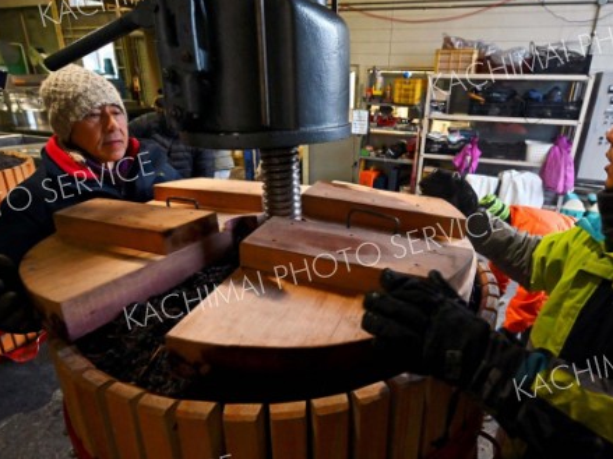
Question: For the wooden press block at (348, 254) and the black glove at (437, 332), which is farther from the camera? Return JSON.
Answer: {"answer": "wooden press block"}

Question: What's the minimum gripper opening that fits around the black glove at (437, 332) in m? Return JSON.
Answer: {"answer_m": 0.131}

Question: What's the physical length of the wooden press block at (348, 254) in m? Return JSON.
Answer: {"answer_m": 0.417}

